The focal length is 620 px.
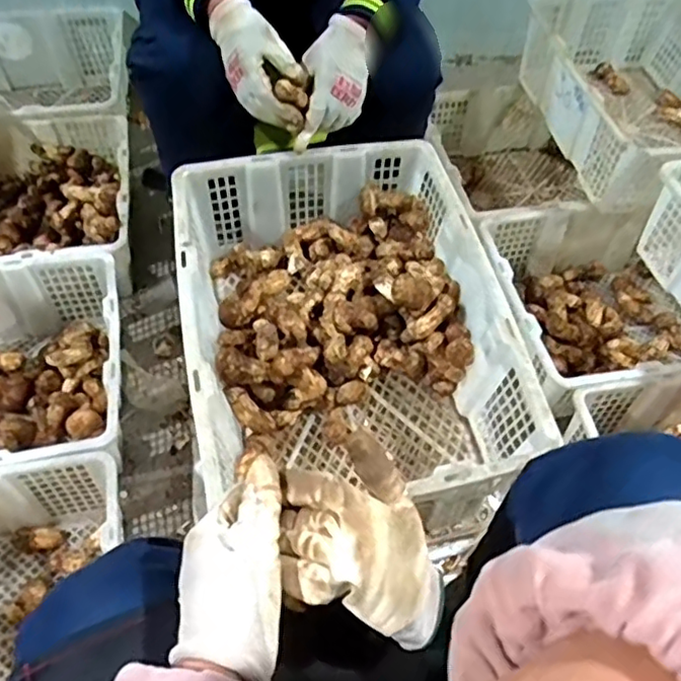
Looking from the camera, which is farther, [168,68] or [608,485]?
[168,68]

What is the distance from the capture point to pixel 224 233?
0.906 m

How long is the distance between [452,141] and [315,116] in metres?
0.725

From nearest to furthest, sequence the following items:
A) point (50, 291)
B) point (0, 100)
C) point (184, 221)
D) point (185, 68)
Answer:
point (184, 221)
point (185, 68)
point (50, 291)
point (0, 100)

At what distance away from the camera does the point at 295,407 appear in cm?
77.5

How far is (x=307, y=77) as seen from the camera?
30.88 inches

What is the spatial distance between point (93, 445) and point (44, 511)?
15.6cm

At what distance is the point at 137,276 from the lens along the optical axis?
49.73 inches

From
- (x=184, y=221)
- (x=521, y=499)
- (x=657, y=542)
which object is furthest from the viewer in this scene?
(x=184, y=221)

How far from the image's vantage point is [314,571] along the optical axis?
40.0cm

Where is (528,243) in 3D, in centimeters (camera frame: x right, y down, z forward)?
(35.9, -18.5, 119.2)

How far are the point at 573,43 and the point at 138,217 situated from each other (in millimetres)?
994

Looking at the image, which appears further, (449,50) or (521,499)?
(449,50)

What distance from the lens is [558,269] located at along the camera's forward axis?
125.6 centimetres

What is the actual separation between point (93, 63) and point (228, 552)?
1.411 m

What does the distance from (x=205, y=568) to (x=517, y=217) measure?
921 mm

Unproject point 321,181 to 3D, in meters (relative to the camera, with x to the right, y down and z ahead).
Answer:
(-0.026, -0.221, 0.869)

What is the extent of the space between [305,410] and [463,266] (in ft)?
0.884

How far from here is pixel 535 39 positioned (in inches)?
49.27

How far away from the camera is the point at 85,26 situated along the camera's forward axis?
4.593 ft

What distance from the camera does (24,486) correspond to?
0.843 m

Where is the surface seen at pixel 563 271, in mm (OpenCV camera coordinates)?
(450, -140, 1257)

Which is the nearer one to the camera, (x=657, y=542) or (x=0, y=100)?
(x=657, y=542)
